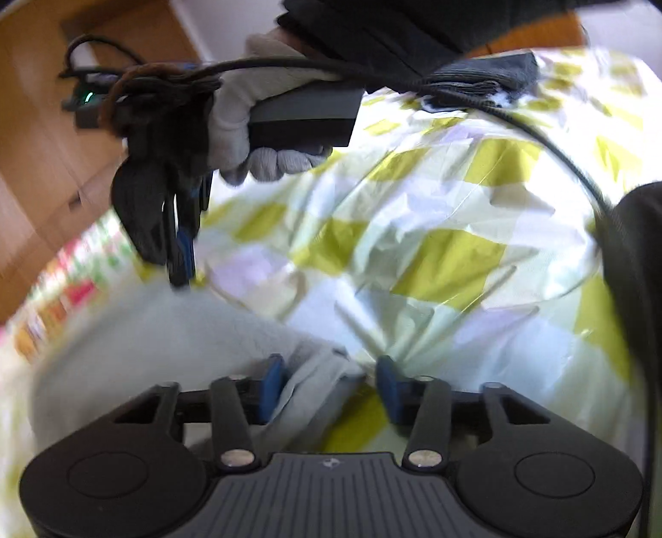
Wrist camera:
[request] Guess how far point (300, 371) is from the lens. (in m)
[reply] about 0.131m
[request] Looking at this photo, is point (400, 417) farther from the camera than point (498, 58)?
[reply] no
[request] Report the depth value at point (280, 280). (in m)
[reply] about 0.231m
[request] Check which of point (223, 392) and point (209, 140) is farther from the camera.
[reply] point (209, 140)
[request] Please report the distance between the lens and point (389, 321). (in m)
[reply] about 0.156m
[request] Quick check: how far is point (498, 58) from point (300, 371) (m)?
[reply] about 0.600m
